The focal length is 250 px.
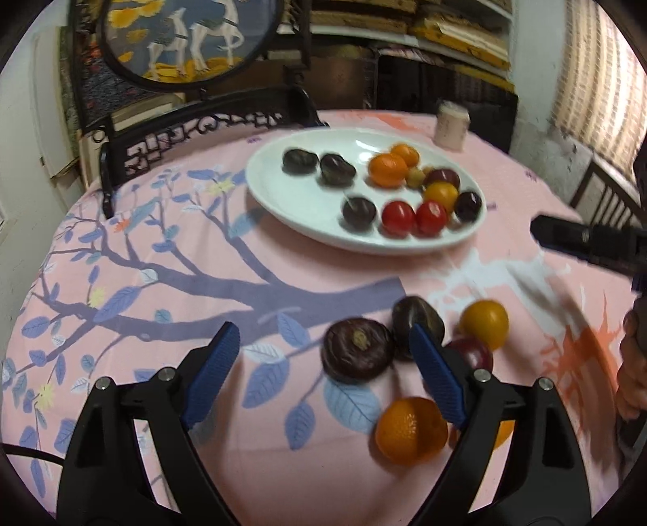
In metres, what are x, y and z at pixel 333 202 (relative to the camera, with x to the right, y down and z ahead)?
(0.010, -0.055, 0.243)

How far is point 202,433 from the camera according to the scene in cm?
9.9

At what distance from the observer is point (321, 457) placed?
9.7cm

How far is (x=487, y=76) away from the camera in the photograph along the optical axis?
2.904 ft

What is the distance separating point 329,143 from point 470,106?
5.788 feet

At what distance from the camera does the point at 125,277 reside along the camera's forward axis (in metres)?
0.174

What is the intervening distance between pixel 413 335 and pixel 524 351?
0.390 feet

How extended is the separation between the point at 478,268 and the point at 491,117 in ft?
5.405

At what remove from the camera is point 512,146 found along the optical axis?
1.160m

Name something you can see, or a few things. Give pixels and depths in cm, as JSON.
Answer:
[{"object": "white plate", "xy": [307, 227], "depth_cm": 16.6}, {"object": "orange", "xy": [411, 431], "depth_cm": 8.6}, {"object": "yellow fruit", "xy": [484, 324], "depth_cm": 12.6}, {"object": "dark chestnut", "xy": [358, 350], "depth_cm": 12.3}]

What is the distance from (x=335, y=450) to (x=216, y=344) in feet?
0.269

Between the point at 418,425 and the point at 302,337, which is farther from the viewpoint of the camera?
the point at 302,337

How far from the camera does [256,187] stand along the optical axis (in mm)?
207

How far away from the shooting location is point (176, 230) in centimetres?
21.7

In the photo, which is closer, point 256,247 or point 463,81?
point 256,247

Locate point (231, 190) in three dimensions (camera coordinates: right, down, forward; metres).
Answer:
(-0.103, -0.075, 0.259)

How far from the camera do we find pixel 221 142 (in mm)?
386

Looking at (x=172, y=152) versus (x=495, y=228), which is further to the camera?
(x=172, y=152)
